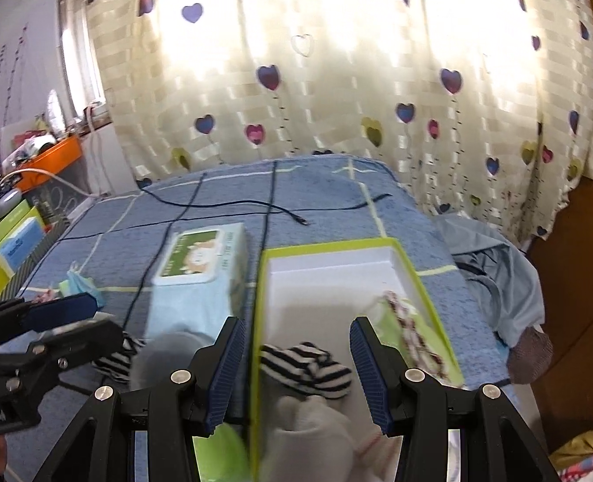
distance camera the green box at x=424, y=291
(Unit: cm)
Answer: 22.5 centimeters.
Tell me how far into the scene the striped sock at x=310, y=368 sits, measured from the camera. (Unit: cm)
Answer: 16.8 centimeters.
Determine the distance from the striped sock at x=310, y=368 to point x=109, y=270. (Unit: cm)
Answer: 35.2 centimeters.
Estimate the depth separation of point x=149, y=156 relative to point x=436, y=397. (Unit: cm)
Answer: 50.7 centimeters.
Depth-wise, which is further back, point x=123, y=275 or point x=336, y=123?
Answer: Point x=336, y=123.
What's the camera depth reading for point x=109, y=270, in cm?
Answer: 34.6 centimeters.
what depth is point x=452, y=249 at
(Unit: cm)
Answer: 57.5 centimeters.
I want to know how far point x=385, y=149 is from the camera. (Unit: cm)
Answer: 58.4 centimeters.
